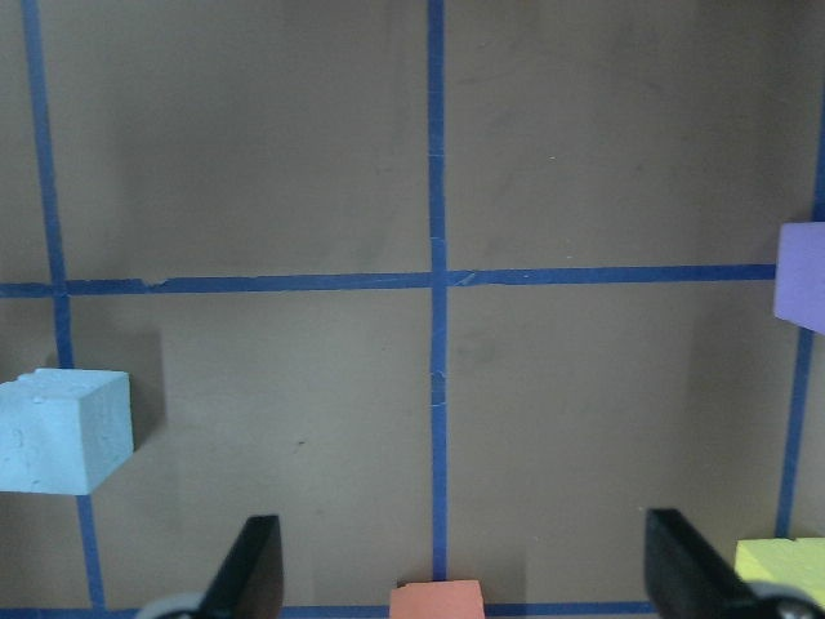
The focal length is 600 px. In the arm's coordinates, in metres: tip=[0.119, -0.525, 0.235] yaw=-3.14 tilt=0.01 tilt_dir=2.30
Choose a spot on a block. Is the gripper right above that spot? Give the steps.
Block: pixel (65, 418)
Going straight down, the gripper lands at: (431, 355)
Gap right in the picture ~ -0.212 m
Gap up in the picture ~ -0.021 m
Picture right, in the arm's axes = (cos(yaw), sin(yaw)) = (cos(-3.14), sin(-3.14)) = (-1.000, -0.002)
Picture up, in the arm's axes = (-sin(yaw), cos(yaw)) = (0.002, -1.000)
Move = gap right * picture right + gap up * picture up = -0.212 * (-1.000, -0.002) + (-0.021) * (0.002, -1.000) = (0.212, 0.021) m
Target = tip + move = (0.119, -0.525) + (0.212, 0.021) = (0.331, -0.504) m
Length of the move = sqrt(0.212**2 + 0.021**2) = 0.213 m
Lined up (within 0.02 m)? 0.213 >= 0.02, so no
